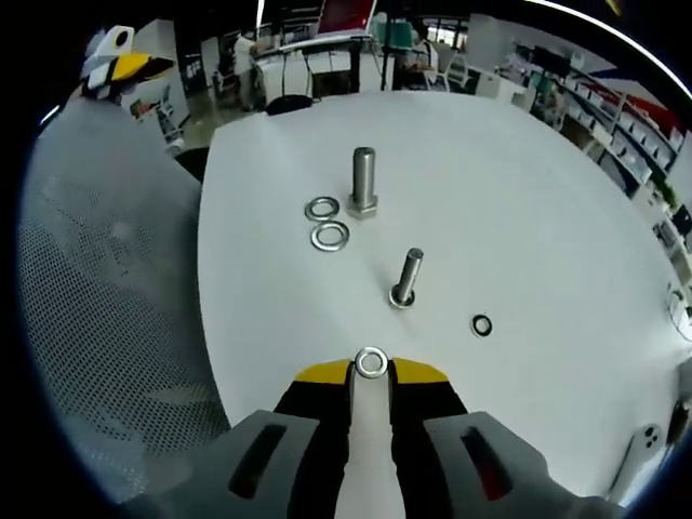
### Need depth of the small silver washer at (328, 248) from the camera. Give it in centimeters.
Around 19.7 cm.

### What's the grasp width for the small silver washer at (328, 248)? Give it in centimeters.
Around 3.5 cm.

